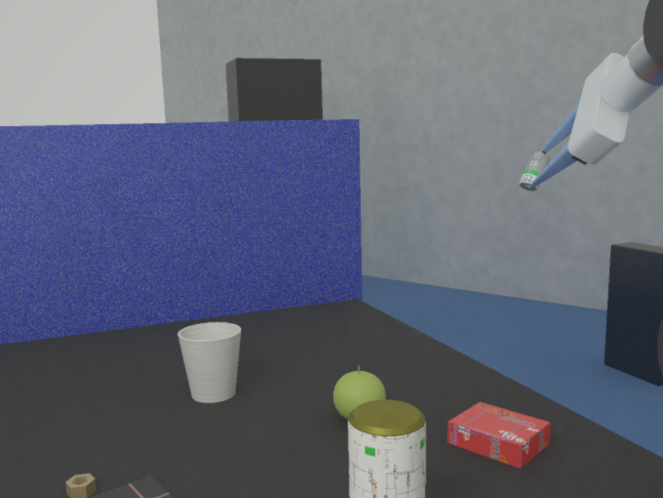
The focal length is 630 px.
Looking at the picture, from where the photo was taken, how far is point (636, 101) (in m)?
0.719

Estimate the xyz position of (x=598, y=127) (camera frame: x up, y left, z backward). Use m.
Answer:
(0.137, -0.300, -0.720)

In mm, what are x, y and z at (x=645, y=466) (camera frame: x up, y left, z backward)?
(-233, -338, -682)

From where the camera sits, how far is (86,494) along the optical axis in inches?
24.91

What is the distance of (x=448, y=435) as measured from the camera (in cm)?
73.7

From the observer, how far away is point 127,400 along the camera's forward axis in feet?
2.882

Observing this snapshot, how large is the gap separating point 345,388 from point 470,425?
0.511 feet

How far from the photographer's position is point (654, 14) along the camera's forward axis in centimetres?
65.4

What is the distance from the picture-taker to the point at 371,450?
0.513 m

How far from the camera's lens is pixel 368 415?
536mm

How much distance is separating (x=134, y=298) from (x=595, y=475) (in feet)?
2.916

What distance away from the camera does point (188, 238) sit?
1257 mm

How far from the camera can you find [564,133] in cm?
86.3

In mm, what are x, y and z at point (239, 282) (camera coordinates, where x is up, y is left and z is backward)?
(-71, 195, -1311)

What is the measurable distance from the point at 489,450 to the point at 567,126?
43.8 centimetres
